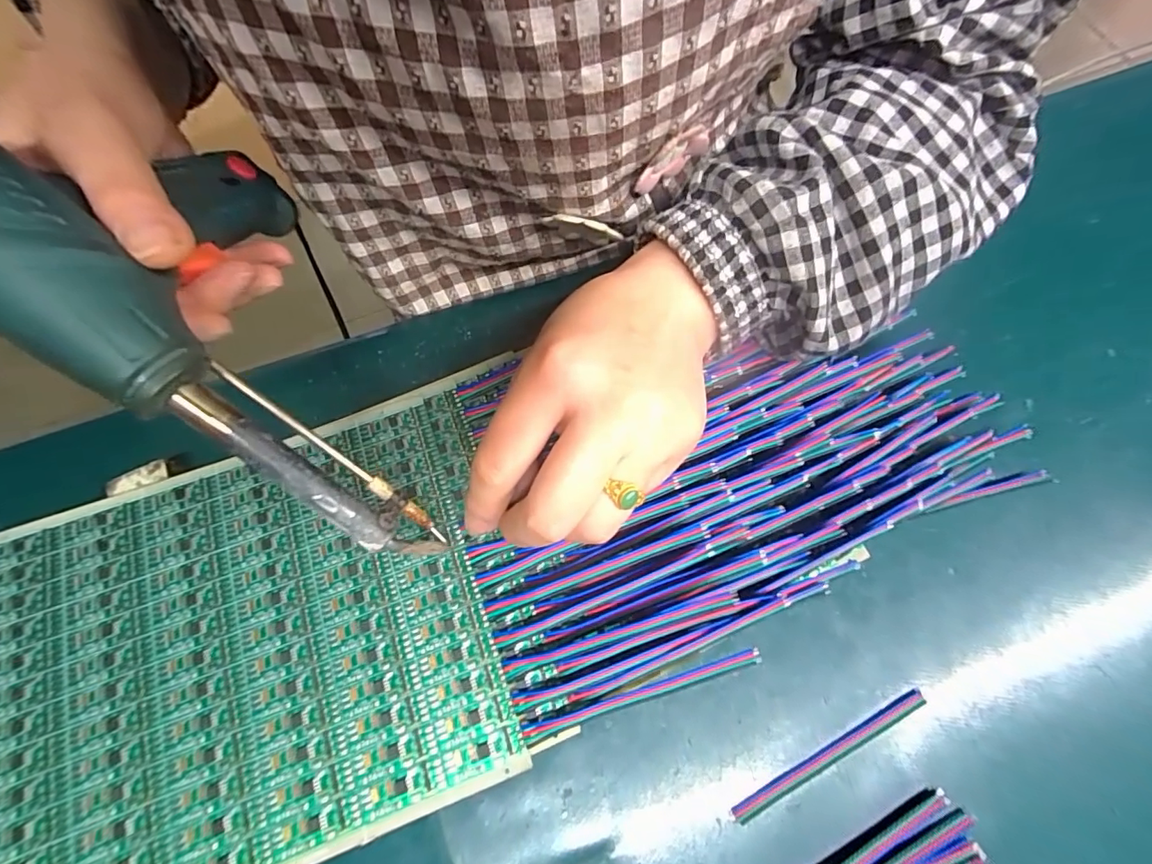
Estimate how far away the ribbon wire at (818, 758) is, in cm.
20.5
